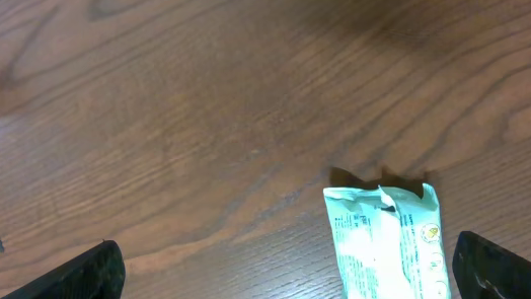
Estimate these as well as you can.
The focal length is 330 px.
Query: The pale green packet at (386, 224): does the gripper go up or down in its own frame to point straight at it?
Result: Down
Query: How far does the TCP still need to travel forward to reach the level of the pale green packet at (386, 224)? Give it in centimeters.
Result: 10.5 centimeters
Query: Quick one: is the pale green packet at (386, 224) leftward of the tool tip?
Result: No
